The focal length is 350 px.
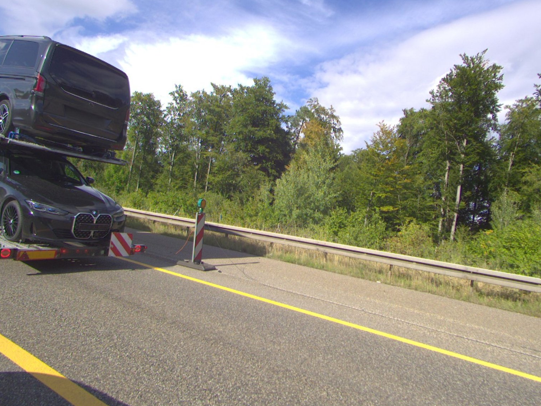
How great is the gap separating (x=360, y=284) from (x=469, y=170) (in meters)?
52.1

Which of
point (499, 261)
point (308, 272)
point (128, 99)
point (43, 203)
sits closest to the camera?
point (43, 203)

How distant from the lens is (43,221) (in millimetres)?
5488

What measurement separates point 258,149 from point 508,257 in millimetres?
47063

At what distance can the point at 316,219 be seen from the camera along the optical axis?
100 feet

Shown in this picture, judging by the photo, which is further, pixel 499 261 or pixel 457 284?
pixel 499 261

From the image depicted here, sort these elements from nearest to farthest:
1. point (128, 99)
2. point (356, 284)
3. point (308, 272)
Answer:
point (128, 99)
point (356, 284)
point (308, 272)

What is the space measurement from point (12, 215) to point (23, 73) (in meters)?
2.29

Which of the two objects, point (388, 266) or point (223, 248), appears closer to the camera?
point (388, 266)

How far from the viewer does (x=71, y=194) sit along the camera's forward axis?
6109 mm

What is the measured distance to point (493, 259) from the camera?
16.8 meters

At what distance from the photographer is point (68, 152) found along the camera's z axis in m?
6.32

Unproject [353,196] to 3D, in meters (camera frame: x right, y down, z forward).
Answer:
(12.81, -0.92, 53.70)

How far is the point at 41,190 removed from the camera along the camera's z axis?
19.3 feet

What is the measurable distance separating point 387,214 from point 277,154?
26.3 meters

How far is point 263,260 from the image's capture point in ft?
33.8

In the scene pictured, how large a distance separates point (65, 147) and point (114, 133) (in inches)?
50.2

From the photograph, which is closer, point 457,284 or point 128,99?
point 128,99

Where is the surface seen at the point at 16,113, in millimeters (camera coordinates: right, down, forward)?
(-4266, -1439, 6064)

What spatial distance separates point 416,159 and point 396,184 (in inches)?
829

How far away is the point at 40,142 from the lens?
6.75 meters

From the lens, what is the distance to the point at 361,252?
9.81 meters

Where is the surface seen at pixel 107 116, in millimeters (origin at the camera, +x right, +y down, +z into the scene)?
(-3018, -1552, 6656)
